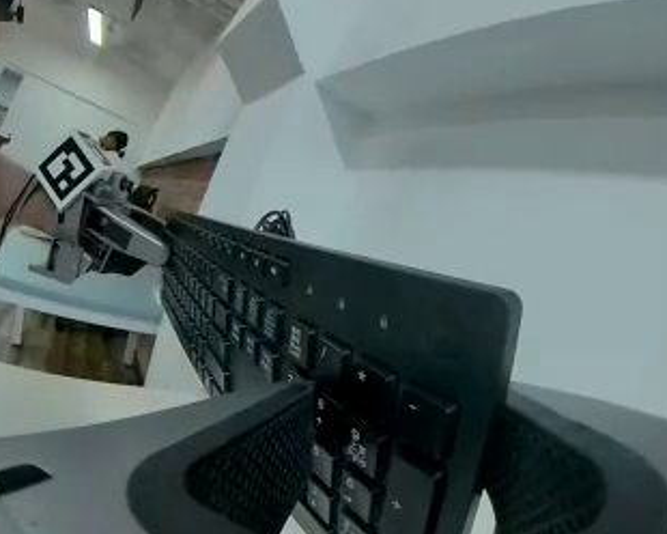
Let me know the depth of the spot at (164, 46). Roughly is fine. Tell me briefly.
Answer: Somewhere near 343 centimeters.
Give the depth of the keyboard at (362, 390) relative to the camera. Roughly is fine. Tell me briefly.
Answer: About 10 centimeters.
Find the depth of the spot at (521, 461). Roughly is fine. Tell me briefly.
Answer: 7 centimeters from the camera.
